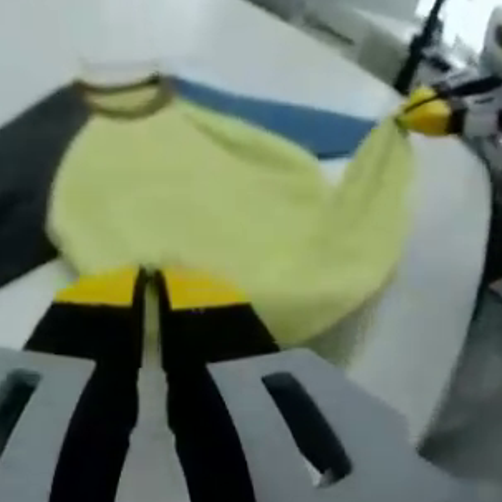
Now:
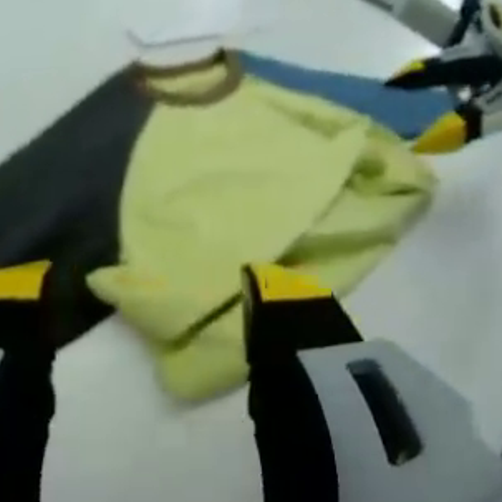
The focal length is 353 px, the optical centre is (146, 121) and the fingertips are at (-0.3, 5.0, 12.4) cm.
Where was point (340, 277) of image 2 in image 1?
[256, 285]
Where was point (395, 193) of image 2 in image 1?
[307, 210]
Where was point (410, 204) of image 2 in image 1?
[321, 222]
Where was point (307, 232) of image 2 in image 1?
[222, 240]
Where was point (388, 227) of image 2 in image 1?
[301, 242]
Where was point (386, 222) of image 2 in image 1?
[299, 237]
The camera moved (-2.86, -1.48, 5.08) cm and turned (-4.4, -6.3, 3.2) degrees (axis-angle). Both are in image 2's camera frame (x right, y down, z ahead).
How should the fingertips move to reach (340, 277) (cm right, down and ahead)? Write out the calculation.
Same point in image 1: (256, 285)
Lens distortion: too large to triangulate
Estimated depth ≈ 19.4 cm
Right of the camera ≈ 13.0 cm
Down from the camera ≈ 10.5 cm
From the fingertips = (right, down, depth) - fingertips = (13.0, 10.5, 19.4) - (-0.3, 5.0, 12.4) = (13.3, 5.5, 7.0) cm
Between the fingers? no
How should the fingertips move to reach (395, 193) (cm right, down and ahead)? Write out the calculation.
Same point in image 1: (307, 210)
Lens distortion: too large to triangulate
Estimated depth ≈ 24.7 cm
Right of the camera ≈ 21.6 cm
Down from the camera ≈ 6.3 cm
From the fingertips = (right, down, depth) - fingertips = (21.6, 6.3, 24.7) - (-0.3, 5.0, 12.4) = (21.9, 1.3, 12.3) cm
Between the fingers? no
